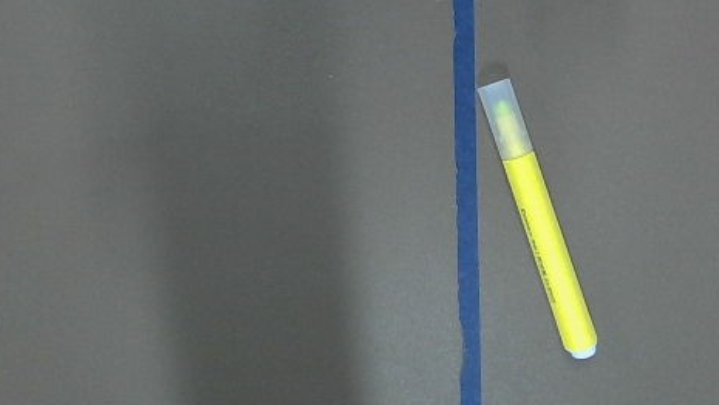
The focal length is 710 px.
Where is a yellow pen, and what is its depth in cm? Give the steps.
Position in the image: (500, 104)
Opposite edges: (494, 82), (585, 358)
Size in the image = √((585 - 494)² + (358 - 82)²) = 291 px
True size ≈ 13.7 cm
Distance from the camera = focal length × true size / size in the image = 710 × 13.7 / 291 = 33.4 cm
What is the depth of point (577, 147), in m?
0.339
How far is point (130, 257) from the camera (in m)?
0.351
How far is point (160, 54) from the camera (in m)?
0.344
